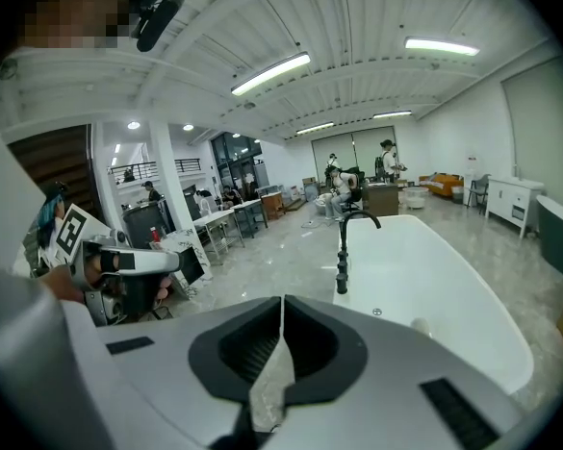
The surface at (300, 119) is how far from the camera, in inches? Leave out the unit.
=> 158.7
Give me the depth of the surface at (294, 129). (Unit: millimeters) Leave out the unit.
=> 4573
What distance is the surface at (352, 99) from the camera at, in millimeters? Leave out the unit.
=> 2948
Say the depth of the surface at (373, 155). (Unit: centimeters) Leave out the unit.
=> 472.9
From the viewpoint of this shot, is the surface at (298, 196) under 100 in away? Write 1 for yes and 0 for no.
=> 0
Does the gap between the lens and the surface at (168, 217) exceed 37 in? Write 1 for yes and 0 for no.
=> 1
